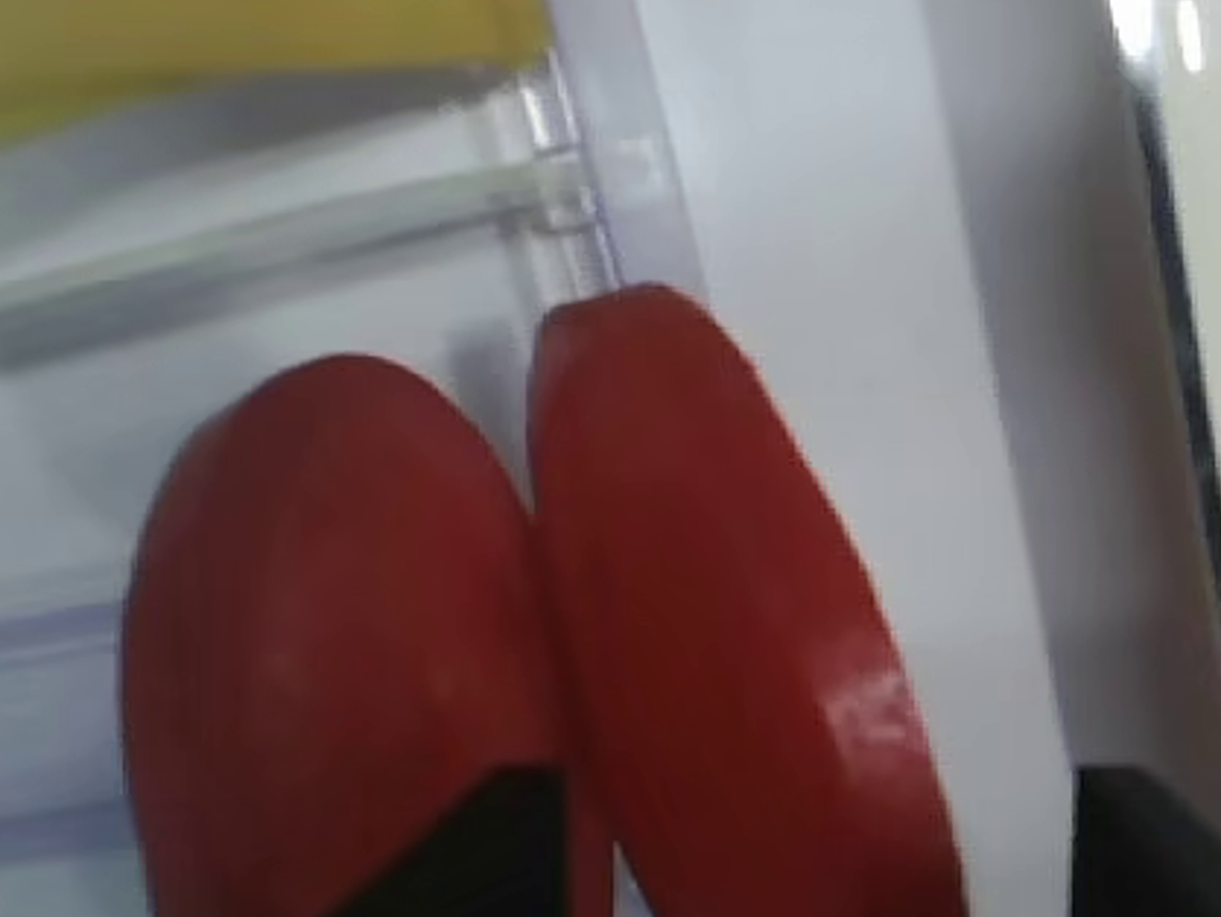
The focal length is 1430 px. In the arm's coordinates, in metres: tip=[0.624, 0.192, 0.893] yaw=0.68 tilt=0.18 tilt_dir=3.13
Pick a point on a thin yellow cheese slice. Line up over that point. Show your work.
Thin yellow cheese slice: at (197, 13)
Going straight down, the gripper lands at: (828, 870)
Offset right in the picture ≈ -0.057 m
Offset up in the picture ≈ 0.071 m
Picture right, in the arm's axes = (cos(yaw), sin(yaw)) = (cos(0.68), sin(0.68)) = (0.778, 0.629)
Picture up, in the arm's axes = (-sin(yaw), cos(yaw)) = (-0.629, 0.778)
Move = offset right · picture right + offset up · picture up = -0.057 · (0.778, 0.629) + 0.071 · (-0.629, 0.778) = (-0.089, 0.019) m
New position = tip + move = (0.624, 0.192) + (-0.089, 0.019) = (0.535, 0.211) m
Distance to move = √((-0.089)² + 0.019²) = 0.091 m
Lined up already (within 0.02 m)? 0.091 ≥ 0.02, so no
